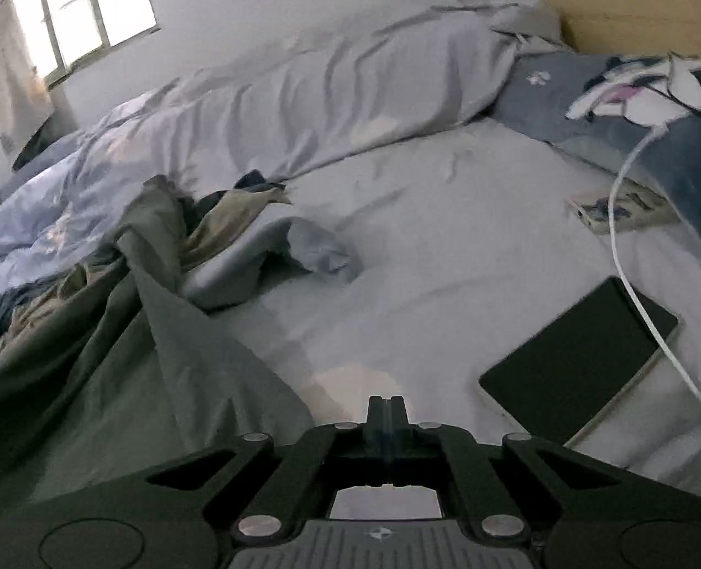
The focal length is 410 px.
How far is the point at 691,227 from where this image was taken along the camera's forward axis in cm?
30.4

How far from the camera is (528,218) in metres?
0.430

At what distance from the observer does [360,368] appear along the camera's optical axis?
312mm

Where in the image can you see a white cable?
(657, 332)

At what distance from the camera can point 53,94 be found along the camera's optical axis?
115.9cm

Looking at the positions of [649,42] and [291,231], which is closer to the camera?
[291,231]

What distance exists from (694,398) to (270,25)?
152.1 centimetres

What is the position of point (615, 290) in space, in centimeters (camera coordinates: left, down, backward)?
(-21.4, 0.2, -28.8)

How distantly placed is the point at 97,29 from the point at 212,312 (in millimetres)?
1539

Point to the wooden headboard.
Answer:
(684, 0)

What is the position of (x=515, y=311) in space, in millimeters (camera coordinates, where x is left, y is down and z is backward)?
(-132, 21, -314)

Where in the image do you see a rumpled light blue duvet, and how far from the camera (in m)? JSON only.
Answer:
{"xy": [325, 83], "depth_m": 0.908}

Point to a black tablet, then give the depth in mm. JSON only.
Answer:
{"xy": [579, 365], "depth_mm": 247}

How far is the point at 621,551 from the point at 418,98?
91.2cm

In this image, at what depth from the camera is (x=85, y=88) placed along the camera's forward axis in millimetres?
1189

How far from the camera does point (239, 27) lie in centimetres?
121.8

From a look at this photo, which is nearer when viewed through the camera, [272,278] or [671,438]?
[671,438]

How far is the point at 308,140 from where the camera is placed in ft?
2.846

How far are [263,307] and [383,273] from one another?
0.413 feet

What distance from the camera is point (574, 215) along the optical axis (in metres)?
0.408

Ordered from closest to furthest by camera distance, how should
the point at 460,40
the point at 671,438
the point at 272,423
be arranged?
the point at 671,438
the point at 272,423
the point at 460,40

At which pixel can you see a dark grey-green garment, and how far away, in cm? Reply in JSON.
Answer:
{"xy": [120, 376], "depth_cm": 36.7}
